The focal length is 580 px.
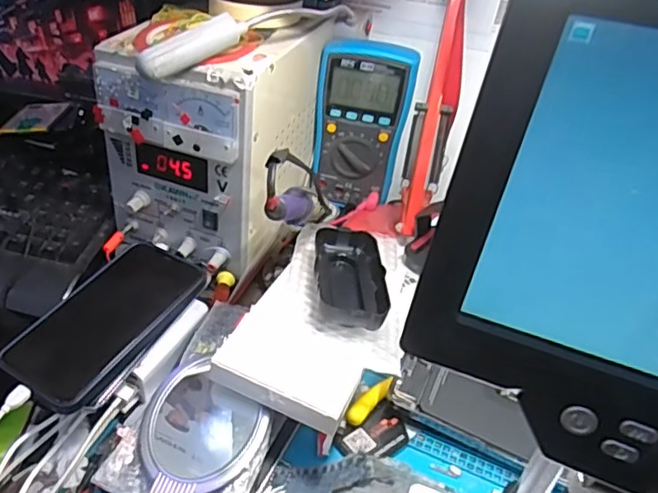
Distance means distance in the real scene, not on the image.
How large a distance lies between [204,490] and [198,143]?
25.7 cm

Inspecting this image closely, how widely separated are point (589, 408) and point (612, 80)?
0.095m

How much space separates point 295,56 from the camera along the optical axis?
505 mm

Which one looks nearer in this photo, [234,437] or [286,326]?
[234,437]

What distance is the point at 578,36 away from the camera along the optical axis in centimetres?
15.5

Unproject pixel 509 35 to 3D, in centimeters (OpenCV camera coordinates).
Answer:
(4.5, -5.4, 15.7)

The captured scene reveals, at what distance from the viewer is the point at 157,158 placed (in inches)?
19.16

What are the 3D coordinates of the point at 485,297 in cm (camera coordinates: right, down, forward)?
(4.6, 1.5, 18.4)

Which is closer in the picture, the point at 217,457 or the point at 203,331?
the point at 217,457

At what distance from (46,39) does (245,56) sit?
0.929 ft

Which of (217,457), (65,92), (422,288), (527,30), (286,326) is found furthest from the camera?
(65,92)

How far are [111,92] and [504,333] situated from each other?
38.7 centimetres

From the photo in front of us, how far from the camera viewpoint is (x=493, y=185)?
172mm

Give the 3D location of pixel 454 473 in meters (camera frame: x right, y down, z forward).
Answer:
(0.085, 0.159, 0.423)

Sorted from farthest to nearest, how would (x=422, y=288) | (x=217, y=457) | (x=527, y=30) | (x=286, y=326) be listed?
(x=286, y=326)
(x=217, y=457)
(x=422, y=288)
(x=527, y=30)

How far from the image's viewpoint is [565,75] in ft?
0.521

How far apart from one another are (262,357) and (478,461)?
17.0cm

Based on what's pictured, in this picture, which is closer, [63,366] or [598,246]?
[598,246]

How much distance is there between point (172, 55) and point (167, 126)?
66 mm

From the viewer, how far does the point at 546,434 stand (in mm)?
194

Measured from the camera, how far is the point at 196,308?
47.2 centimetres

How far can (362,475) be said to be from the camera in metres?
0.406

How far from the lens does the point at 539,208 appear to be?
17.2 cm
